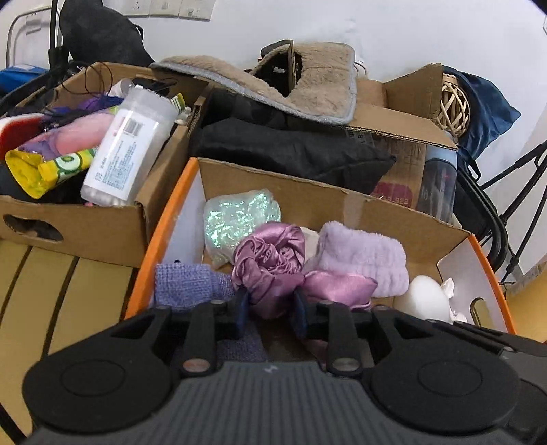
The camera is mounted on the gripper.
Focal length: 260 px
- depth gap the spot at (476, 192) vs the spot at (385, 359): 28.8 centimeters.
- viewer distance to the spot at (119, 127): 13.5 centimeters.
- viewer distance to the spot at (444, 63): 53.4 centimeters.
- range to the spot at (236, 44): 53.5 centimeters.
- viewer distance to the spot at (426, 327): 7.8 centimeters.
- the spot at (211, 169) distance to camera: 19.3 centimeters.
